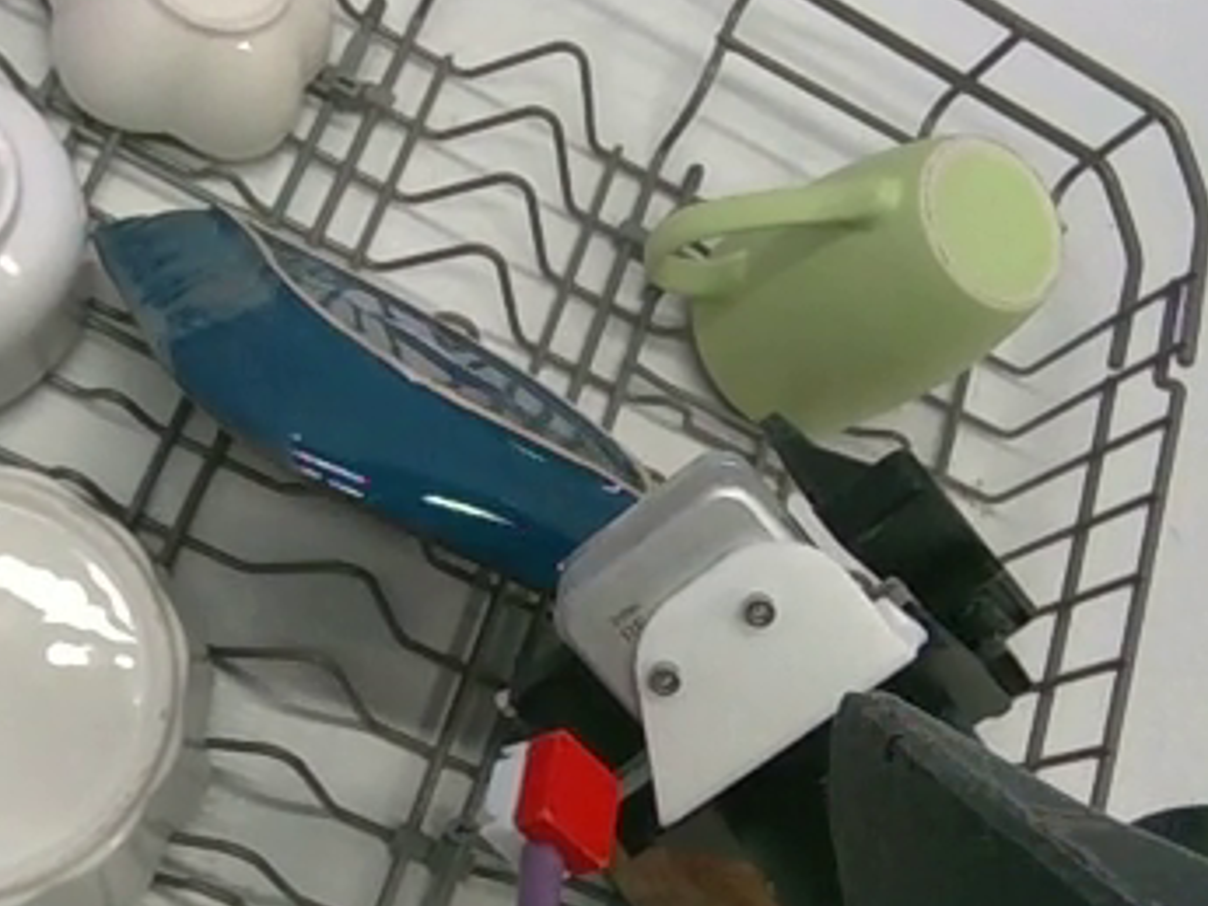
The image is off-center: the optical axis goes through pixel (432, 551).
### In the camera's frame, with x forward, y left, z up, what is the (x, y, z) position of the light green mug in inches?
(18.1, -5.2, 3.4)

